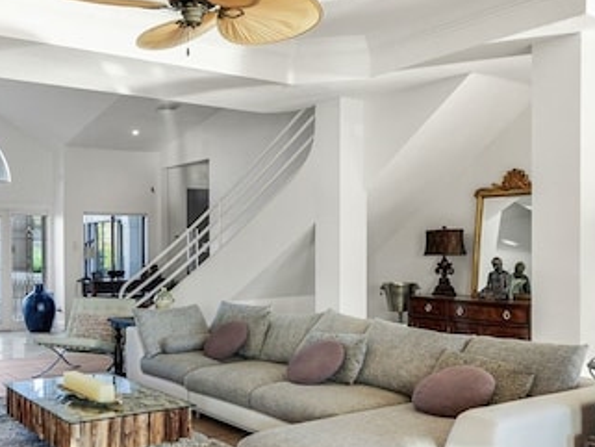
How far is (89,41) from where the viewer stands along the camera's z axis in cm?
477

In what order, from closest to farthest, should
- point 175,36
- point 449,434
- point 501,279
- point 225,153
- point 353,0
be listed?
point 449,434, point 175,36, point 353,0, point 501,279, point 225,153

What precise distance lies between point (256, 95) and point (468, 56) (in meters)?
1.94

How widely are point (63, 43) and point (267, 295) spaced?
3.77m

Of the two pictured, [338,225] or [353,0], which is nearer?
[353,0]

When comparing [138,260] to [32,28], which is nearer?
[32,28]

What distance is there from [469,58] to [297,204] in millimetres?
2208

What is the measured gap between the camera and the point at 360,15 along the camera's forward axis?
5266mm

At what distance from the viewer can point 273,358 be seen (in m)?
5.13

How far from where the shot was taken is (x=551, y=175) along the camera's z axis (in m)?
4.88

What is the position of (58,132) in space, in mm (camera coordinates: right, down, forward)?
(-3652, -1400, 10294)

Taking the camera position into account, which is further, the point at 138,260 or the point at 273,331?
the point at 138,260

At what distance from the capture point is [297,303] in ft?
25.4

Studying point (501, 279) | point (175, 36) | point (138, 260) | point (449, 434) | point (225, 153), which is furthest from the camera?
point (138, 260)

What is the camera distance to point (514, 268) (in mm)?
6692

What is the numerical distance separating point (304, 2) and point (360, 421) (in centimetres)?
205

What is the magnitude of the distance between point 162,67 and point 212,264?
8.26ft

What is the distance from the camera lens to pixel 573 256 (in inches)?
186

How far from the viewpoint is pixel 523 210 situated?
6.75 metres

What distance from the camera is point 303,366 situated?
444cm

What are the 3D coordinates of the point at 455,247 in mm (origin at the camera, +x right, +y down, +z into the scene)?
(1474, 242, 6962)

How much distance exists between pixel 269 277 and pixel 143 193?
15.4ft

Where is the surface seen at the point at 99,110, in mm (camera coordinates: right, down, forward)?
(-2706, -1549, 9282)
